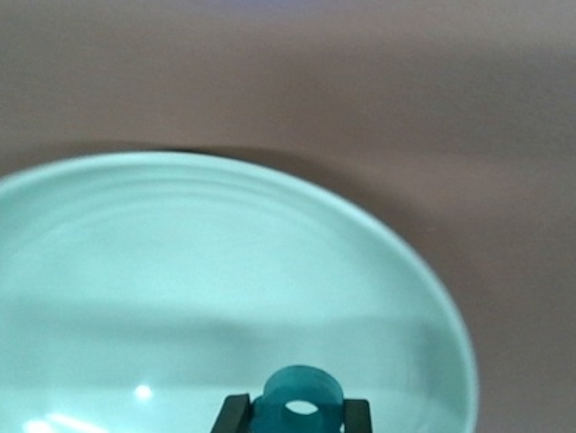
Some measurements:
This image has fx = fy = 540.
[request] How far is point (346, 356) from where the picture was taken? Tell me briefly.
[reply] The distance from the camera to point (346, 356) is 19 cm.
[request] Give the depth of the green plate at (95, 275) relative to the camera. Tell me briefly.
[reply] Relative to the camera, the green plate at (95, 275) sits at a depth of 18 cm.
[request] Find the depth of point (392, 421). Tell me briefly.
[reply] Relative to the camera, point (392, 421) sits at a depth of 20 cm.
